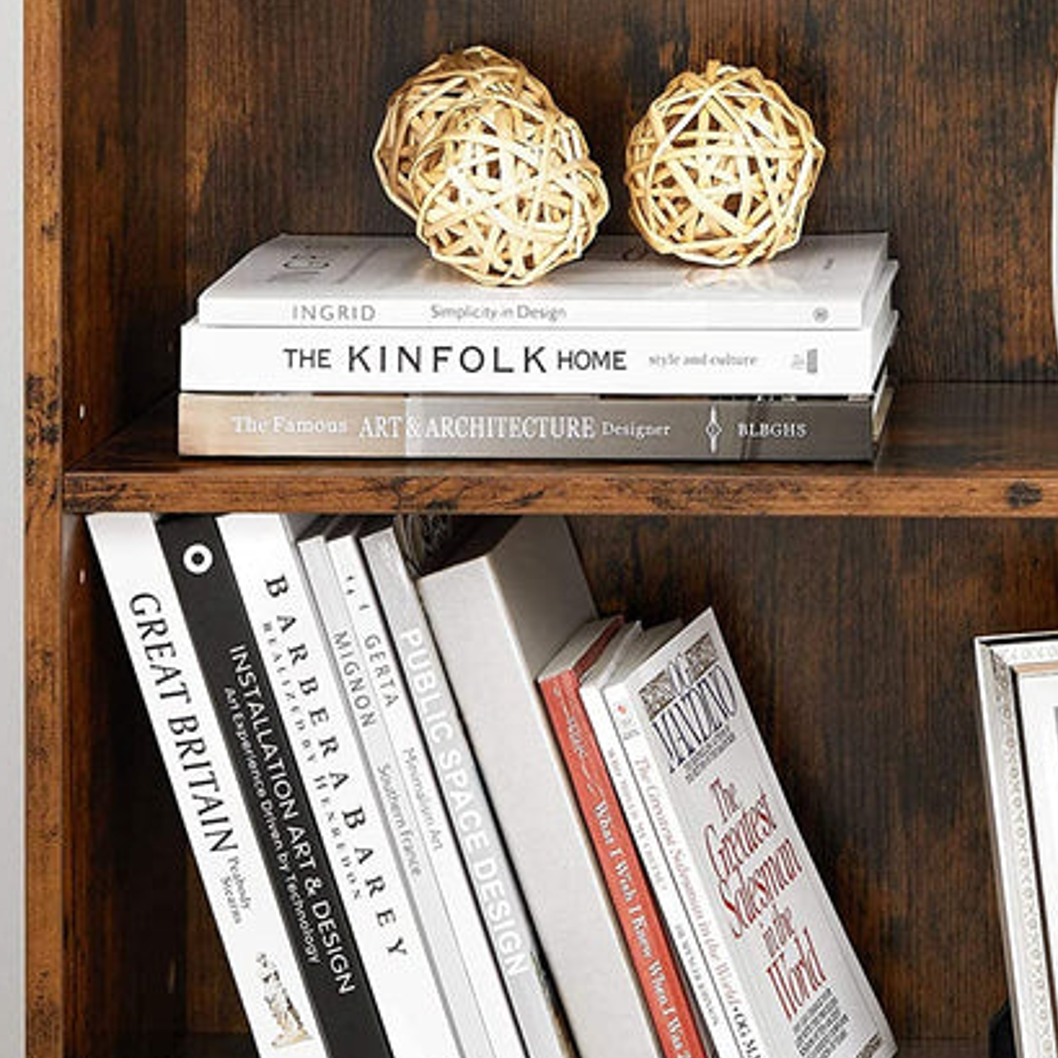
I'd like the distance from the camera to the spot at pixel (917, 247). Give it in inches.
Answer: 64.7
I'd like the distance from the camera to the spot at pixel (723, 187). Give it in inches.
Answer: 59.8
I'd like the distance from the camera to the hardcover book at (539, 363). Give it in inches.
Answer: 58.2
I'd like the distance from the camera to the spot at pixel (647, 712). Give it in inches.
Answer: 60.2
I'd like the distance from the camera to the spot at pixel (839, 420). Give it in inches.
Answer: 57.9
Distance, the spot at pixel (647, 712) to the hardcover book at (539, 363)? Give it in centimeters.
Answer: 15.4
